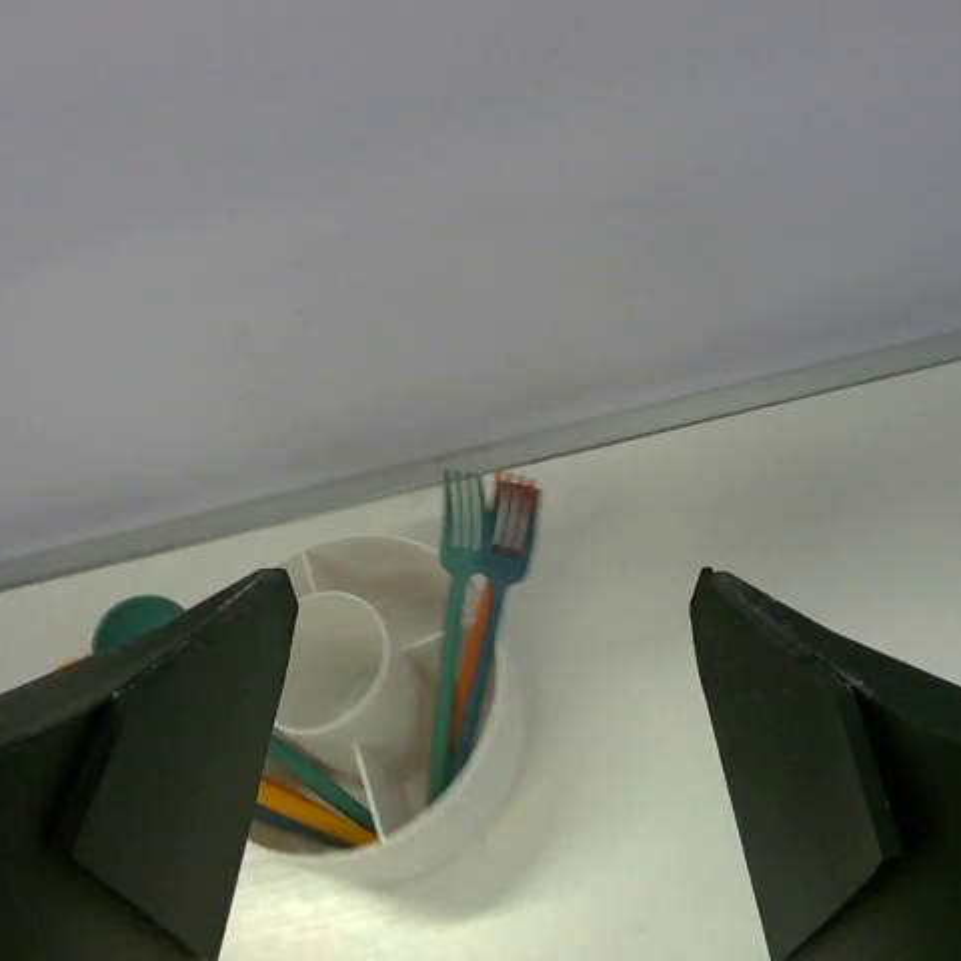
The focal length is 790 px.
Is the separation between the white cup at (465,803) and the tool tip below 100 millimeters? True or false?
false
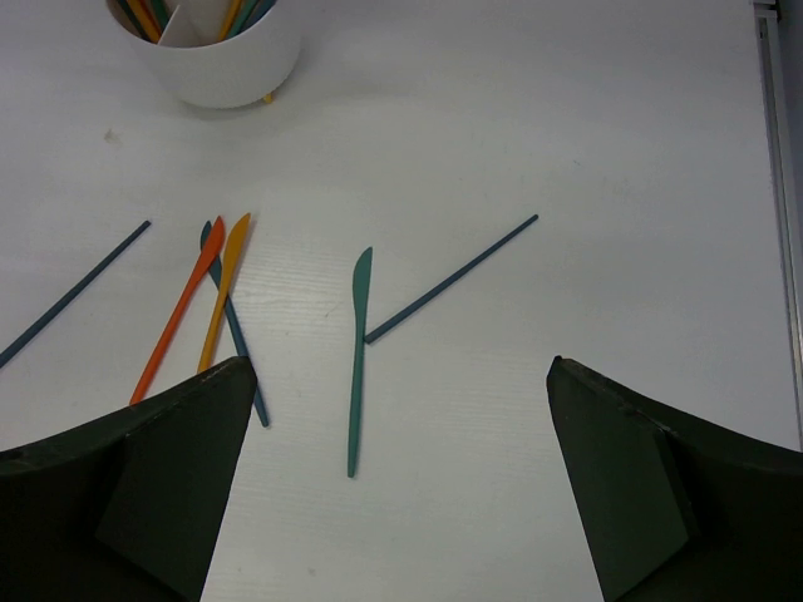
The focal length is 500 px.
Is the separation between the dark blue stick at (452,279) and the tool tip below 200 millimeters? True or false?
false
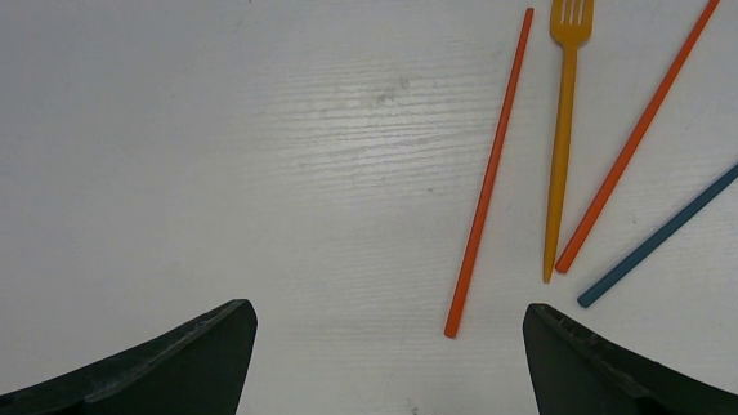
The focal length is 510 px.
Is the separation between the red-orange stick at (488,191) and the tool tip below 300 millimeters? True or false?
true
